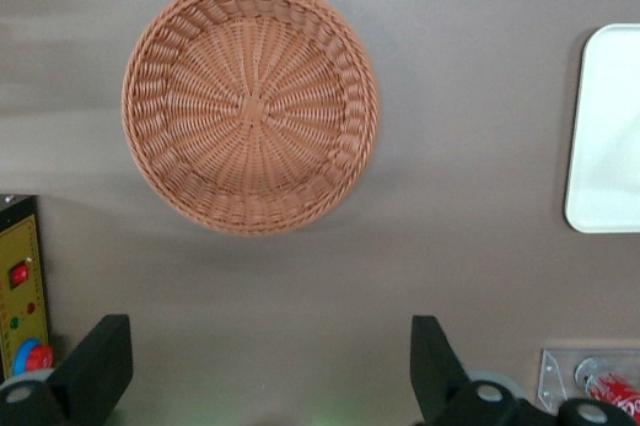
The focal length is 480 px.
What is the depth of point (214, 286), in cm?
64.9
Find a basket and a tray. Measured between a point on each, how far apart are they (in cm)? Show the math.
Basket: at (251, 91), depth ≈ 57.9 cm
Tray: at (633, 60), depth ≈ 58.2 cm
Offset in the image plane ≈ 47.1 cm
Depth offset = 58.2 - 57.9 = 0.3 cm
Straight-line distance = sqrt(offset in the image plane^2 + depth offset^2) = sqrt(47.1^2 + 0.3^2) = 47.1 cm
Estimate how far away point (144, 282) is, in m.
0.648
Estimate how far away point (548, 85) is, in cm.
59.1
